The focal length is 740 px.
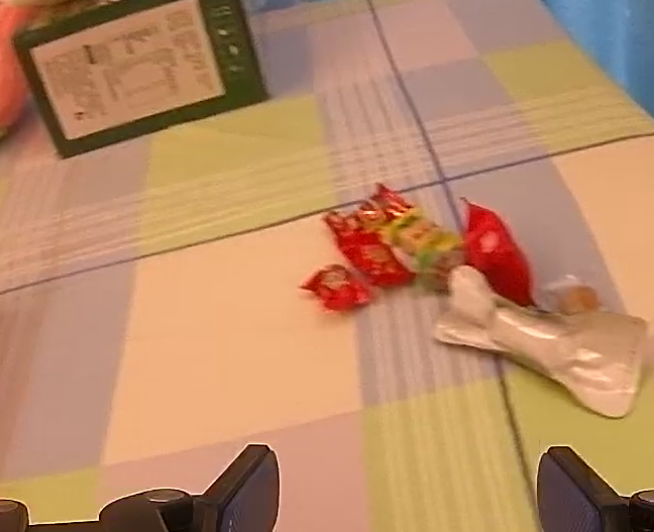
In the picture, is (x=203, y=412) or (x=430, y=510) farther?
(x=203, y=412)

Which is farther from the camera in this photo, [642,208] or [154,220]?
[154,220]

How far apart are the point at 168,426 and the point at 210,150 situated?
0.274 m

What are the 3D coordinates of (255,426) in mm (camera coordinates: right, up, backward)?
(-38, -84, -391)

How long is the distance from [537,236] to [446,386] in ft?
0.402

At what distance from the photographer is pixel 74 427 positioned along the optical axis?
0.419 m

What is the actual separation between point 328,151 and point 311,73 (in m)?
0.145

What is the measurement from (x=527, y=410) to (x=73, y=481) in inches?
9.67

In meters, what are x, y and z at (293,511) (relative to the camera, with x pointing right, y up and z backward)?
(-0.017, -0.116, -0.346)

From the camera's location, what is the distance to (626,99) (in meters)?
0.542

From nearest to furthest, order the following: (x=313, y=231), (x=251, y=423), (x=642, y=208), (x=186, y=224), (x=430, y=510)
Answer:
(x=430, y=510), (x=251, y=423), (x=642, y=208), (x=313, y=231), (x=186, y=224)

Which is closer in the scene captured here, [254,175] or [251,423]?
[251,423]

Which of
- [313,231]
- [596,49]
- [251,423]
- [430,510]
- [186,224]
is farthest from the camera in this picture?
[596,49]

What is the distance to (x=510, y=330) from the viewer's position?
371 mm

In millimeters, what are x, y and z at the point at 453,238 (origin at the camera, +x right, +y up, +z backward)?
(77, 17, -454)

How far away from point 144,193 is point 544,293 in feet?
1.066

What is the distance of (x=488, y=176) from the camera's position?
501 mm

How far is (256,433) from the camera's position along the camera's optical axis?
15.25 inches

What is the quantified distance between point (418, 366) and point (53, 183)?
0.400m

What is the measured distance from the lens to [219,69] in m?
0.632

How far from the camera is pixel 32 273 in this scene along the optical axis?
1.785 feet

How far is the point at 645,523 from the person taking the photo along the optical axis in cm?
8.8

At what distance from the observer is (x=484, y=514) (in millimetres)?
321
